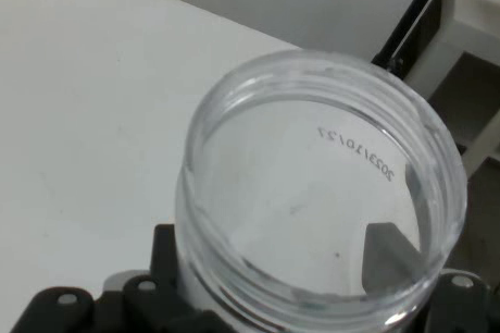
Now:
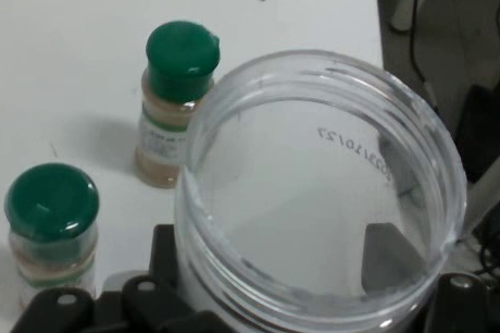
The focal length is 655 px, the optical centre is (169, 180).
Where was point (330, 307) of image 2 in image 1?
moved
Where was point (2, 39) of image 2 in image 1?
hidden
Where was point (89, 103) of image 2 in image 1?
hidden
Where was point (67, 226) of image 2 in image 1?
out of view
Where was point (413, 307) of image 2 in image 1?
moved
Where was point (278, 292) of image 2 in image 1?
moved
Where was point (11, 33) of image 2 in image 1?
hidden
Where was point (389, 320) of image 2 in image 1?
moved
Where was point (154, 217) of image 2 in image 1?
out of view
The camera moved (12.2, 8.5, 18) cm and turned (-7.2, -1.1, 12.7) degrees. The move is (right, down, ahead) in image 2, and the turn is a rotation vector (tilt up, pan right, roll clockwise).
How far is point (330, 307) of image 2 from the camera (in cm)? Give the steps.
Match in image 1: it moved, so can't triangulate
Depth by eye: about 13.8 cm
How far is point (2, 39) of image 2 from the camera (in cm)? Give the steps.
Match in image 1: hidden, so can't triangulate
Depth by eye: about 43.9 cm
